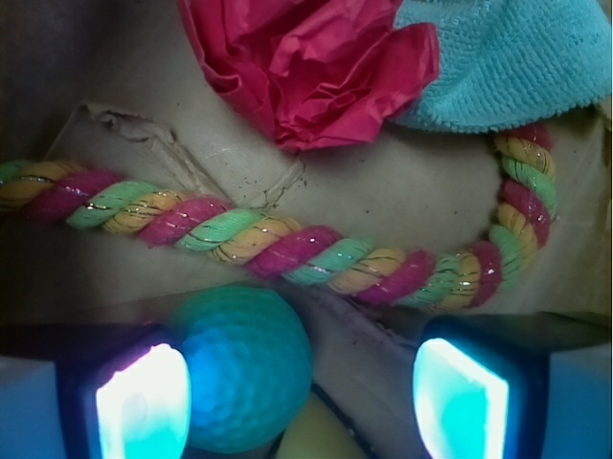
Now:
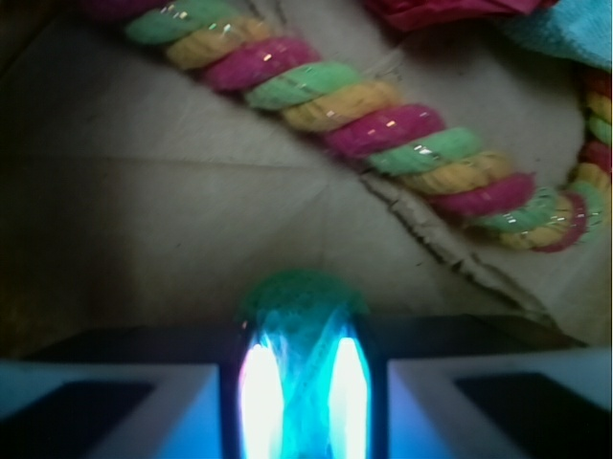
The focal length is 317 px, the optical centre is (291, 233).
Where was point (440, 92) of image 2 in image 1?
[345, 183]
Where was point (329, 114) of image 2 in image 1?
[234, 257]
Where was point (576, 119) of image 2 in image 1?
[488, 163]
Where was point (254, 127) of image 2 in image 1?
[189, 262]
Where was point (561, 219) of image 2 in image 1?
[467, 284]
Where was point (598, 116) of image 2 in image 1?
[508, 156]
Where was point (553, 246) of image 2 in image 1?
[468, 306]
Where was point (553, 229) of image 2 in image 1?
[460, 295]
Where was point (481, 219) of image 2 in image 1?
[389, 303]
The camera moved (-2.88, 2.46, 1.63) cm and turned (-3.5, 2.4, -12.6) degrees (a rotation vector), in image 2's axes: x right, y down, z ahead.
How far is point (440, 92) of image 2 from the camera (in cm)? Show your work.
Match in image 1: (345, 183)
Lens distortion: small
With the camera's turn undone = (345, 183) rotated by (3.5, -2.4, 12.6) degrees = (344, 175)
Disparity in x = 344 - 440 = -96 px
Pixels from centre = 344 - 291 = 53 px
Depth = (focal length * move right - pixels from centre * move ahead) / disparity = (317 * (-2.88) - 53 * 1.63) / (-96) = (-912.96 - 86.39) / (-96) = -999.35 / (-96) = 10.4 cm
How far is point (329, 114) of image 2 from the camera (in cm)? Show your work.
Match in image 1: (234, 257)
Lens distortion: small
With the camera's turn undone = (234, 257) rotated by (3.5, -2.4, 12.6) degrees = (219, 223)
Disparity in x = 219 - 329 = -110 px
Pixels from centre = 219 - 291 = -72 px
Depth = (focal length * move right - pixels from centre * move ahead) / disparity = (317 * (-2.88) - (-72) * 1.63) / (-110) = (-912.96 - (-117.36)) / (-110) = -795.6 / (-110) = 7.2 cm
